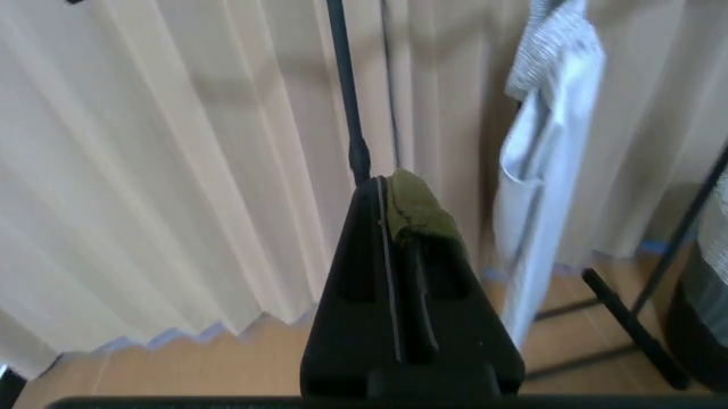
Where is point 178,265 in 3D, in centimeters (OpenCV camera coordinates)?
(-49.5, 16.3, 100.1)

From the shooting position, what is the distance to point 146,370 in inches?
49.57

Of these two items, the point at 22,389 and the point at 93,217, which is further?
the point at 22,389

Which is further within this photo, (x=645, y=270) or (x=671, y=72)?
(x=645, y=270)

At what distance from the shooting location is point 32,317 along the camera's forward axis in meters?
1.17

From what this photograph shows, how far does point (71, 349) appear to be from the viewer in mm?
1320

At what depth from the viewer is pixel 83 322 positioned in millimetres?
1199

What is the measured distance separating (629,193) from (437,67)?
76.8 centimetres

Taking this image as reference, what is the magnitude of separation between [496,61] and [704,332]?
87.8cm

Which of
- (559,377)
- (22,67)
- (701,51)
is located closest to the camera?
(22,67)

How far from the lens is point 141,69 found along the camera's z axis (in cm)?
66.8

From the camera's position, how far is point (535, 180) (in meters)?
0.39

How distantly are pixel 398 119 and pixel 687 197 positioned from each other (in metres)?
1.01

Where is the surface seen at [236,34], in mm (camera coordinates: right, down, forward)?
(-220, -306, 654)

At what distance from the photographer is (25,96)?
2.230 feet

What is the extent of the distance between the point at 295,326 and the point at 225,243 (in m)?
0.44

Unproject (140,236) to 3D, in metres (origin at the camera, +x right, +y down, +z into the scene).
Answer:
(-0.554, 0.079, 0.928)

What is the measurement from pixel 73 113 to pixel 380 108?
581mm

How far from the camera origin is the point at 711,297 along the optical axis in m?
0.89

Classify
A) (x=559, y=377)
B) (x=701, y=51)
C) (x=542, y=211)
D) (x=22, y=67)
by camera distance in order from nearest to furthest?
(x=542, y=211) → (x=22, y=67) → (x=701, y=51) → (x=559, y=377)

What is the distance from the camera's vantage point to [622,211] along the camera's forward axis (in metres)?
1.15

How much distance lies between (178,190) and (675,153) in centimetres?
130.4

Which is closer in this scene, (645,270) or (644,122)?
(644,122)
